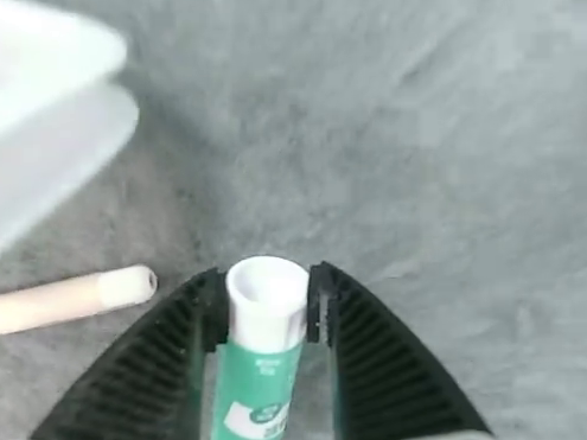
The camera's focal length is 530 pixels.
Q1. Tell which is farther away: the spot at pixel (36, 223) or the glue stick seen at (261, 394).
A1. spot at pixel (36, 223)

Q2. I'd like to know the distance between the spot at pixel (471, 55) and the glue stick seen at (261, 394). (in cm) Digits only.
A2. 10.2

Q3. For the spot at pixel (471, 55) and the spot at pixel (93, 291), whose distance to the camera is larger?
A3. spot at pixel (93, 291)

Q4. Can you measure the spot at pixel (191, 173) to the spot at pixel (317, 70) in cm? Digits only.
A4. 4.7

